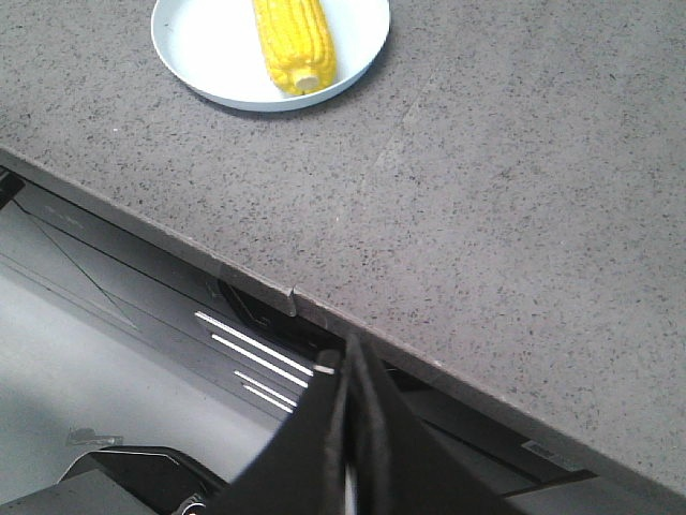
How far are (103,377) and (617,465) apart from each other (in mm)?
1137

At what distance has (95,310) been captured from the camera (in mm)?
1133

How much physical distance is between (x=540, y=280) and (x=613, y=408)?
0.263ft

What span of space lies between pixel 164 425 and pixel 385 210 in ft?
3.17

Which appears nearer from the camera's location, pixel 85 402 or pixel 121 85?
pixel 121 85

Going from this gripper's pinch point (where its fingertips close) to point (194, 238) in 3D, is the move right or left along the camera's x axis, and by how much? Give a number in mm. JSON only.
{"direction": "left", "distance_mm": 96}

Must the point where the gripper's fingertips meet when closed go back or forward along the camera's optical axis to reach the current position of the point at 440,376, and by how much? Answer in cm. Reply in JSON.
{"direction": "forward", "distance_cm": 19.3}

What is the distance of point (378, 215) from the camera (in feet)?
1.14

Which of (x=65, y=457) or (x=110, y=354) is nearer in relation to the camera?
(x=65, y=457)

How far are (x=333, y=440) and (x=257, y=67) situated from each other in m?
0.37

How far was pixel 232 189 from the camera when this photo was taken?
358 mm

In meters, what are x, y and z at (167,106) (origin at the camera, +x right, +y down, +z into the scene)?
(-0.127, -0.102, 0.393)

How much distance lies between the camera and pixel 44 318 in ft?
4.08

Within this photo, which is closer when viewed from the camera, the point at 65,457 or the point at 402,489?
the point at 402,489

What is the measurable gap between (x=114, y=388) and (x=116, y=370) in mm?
40

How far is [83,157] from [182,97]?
0.08 m

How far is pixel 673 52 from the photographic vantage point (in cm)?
42.3

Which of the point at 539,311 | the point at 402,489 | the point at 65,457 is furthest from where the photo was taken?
the point at 65,457

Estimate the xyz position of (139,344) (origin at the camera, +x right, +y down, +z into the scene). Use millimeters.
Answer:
(-455, 228, 1211)

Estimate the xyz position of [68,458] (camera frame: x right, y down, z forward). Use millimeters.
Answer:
(-559, 439, 1096)

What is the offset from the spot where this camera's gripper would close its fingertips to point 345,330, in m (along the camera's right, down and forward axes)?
(0.001, 0.022, 0.213)

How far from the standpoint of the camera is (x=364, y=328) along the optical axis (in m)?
0.31

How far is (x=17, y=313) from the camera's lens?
1.25m

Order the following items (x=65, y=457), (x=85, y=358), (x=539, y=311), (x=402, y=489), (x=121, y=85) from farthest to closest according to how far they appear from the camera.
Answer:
(x=85, y=358) → (x=65, y=457) → (x=121, y=85) → (x=539, y=311) → (x=402, y=489)

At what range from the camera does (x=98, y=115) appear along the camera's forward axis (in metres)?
0.39

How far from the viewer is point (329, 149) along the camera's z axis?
0.37m

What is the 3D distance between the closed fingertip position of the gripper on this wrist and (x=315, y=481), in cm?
4.9
